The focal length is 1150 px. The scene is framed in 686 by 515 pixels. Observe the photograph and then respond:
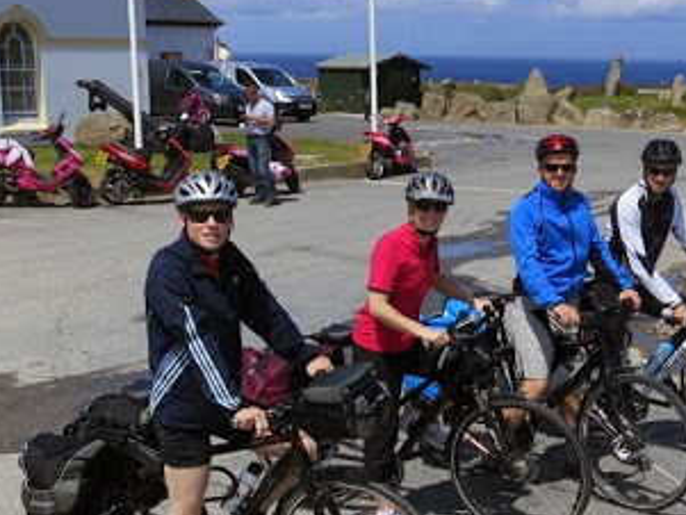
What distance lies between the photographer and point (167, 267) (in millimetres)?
4515

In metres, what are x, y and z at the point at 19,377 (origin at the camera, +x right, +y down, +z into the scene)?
(-2.37, 0.88, 8.52)

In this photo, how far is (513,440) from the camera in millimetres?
5787

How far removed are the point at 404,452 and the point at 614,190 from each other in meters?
15.1

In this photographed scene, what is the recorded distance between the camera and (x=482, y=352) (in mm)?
5750

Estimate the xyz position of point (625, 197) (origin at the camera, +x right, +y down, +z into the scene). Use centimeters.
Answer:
(165, -35, 668)

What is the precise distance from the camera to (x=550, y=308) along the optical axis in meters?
6.07

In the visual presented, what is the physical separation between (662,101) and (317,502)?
47.6m

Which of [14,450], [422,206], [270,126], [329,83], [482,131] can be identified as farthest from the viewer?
[329,83]

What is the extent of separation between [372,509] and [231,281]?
1.10m

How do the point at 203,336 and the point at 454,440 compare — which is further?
the point at 454,440

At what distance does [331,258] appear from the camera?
523 inches

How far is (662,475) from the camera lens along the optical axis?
6141 millimetres

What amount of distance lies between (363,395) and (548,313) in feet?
5.65

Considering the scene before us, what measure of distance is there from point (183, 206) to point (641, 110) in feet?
119

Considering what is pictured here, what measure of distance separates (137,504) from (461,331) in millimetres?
1716

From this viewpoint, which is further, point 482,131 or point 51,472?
point 482,131

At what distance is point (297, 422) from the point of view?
15.4 feet

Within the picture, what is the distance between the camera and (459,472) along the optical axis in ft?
19.3

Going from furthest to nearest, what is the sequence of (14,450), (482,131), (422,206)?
(482,131) → (14,450) → (422,206)

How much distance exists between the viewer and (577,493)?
5.69 m

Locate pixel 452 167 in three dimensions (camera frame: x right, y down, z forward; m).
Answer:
(2.37, -1.95, 24.90)

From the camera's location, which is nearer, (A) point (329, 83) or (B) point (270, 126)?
(B) point (270, 126)
